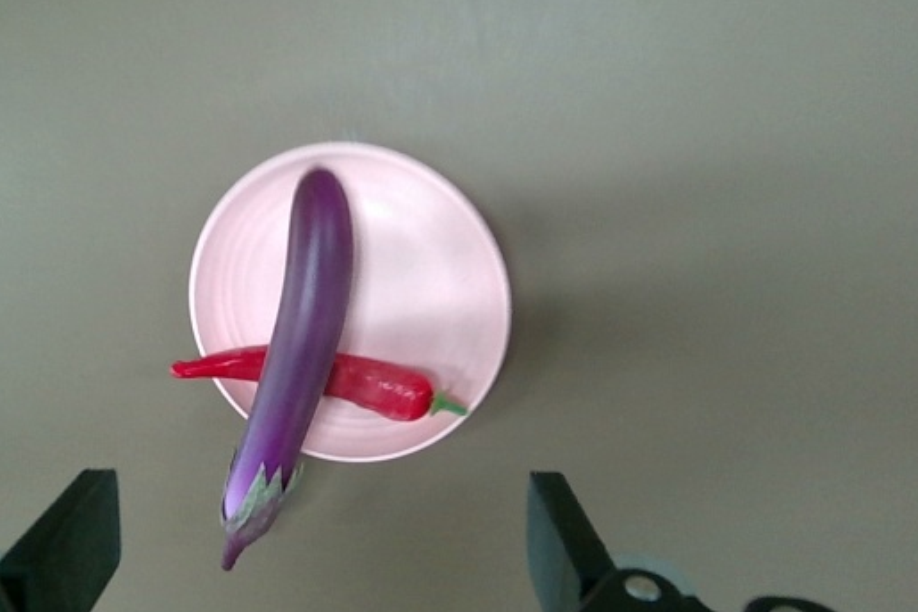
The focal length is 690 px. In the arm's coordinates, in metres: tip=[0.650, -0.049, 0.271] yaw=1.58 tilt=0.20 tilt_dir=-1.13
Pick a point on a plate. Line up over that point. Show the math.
Plate: pixel (418, 273)
Where the gripper would land: (432, 249)
Error right in the picture ≈ -0.009 m
Error up in the picture ≈ -0.016 m
Picture right, in the arm's axes = (cos(yaw), sin(yaw)) = (cos(1.58), sin(1.58)) = (-0.009, 1.000)
Picture up, in the arm's axes = (-sin(yaw), cos(yaw)) = (-1.000, -0.009)
Move = error right · picture right + error up · picture up = -0.009 · (-0.009, 1.000) + (-0.016) · (-1.000, -0.009) = (0.016, -0.009) m
Goal = tip + move = (0.650, -0.049) + (0.016, -0.009) = (0.666, -0.058) m
Distance to move = √(0.016² + (-0.009)²) = 0.018 m
Already lined up (within 0.02 m)? 0.018 < 0.02, so yes
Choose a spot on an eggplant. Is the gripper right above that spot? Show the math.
Eggplant: pixel (302, 327)
Where the gripper would land: (432, 249)
Error right in the picture ≈ -0.080 m
Error up in the picture ≈ -0.046 m
Picture right, in the arm's axes = (cos(yaw), sin(yaw)) = (cos(1.58), sin(1.58)) = (-0.009, 1.000)
Picture up, in the arm's axes = (-sin(yaw), cos(yaw)) = (-1.000, -0.009)
Move = error right · picture right + error up · picture up = -0.080 · (-0.009, 1.000) + (-0.046) · (-1.000, -0.009) = (0.047, -0.080) m
Goal = tip + move = (0.650, -0.049) + (0.047, -0.080) = (0.697, -0.129) m
Distance to move = √(0.047² + (-0.080)²) = 0.093 m
Lined up (within 0.02 m)? 0.093 ≥ 0.02, so no
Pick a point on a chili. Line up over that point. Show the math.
Chili: pixel (382, 384)
Where the gripper would land: (432, 249)
Error right in the picture ≈ -0.031 m
Error up in the picture ≈ -0.086 m
Picture right, in the arm's axes = (cos(yaw), sin(yaw)) = (cos(1.58), sin(1.58)) = (-0.009, 1.000)
Picture up, in the arm's axes = (-sin(yaw), cos(yaw)) = (-1.000, -0.009)
Move = error right · picture right + error up · picture up = -0.031 · (-0.009, 1.000) + (-0.086) · (-1.000, -0.009) = (0.086, -0.030) m
Goal = tip + move = (0.650, -0.049) + (0.086, -0.030) = (0.736, -0.079) m
Distance to move = √(0.086² + (-0.030)²) = 0.091 m
Already lined up (within 0.02 m)? 0.091 ≥ 0.02, so no
